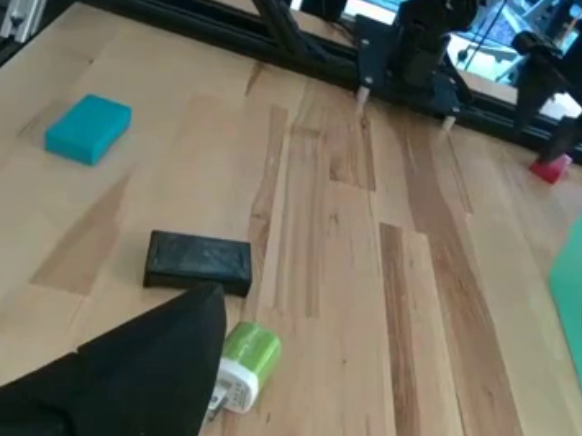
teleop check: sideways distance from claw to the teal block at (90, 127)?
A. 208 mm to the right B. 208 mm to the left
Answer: B
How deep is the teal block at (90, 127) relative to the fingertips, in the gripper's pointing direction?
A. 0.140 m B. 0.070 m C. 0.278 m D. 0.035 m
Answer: C
